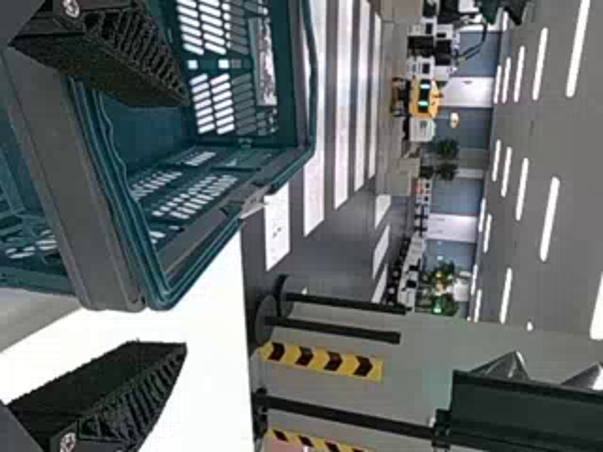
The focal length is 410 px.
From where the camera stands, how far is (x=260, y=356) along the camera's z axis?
8.731 ft

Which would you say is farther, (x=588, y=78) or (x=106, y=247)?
(x=588, y=78)

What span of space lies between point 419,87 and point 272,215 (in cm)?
474.2

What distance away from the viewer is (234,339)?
67.3 centimetres

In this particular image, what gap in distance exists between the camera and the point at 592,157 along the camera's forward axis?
429.5cm

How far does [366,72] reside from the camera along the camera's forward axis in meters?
4.923

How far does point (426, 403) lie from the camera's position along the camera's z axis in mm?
2385

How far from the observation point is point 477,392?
1.580 metres

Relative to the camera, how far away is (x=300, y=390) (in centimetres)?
266.3

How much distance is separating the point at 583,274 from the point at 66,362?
5.089 metres

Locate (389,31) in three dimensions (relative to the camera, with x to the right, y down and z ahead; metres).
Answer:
(1.351, -3.000, 6.137)

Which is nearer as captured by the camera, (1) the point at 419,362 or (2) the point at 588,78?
(1) the point at 419,362

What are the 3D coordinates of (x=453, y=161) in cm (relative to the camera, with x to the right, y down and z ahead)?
(481.8, -206.5, 1255.0)

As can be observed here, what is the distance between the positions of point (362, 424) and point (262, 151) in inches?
59.56

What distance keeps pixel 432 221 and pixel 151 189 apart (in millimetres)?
13508

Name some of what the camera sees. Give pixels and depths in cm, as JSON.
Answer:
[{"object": "crate", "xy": [223, 226], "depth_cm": 29.9}]

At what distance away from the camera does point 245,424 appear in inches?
29.25

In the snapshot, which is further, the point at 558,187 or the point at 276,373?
the point at 558,187
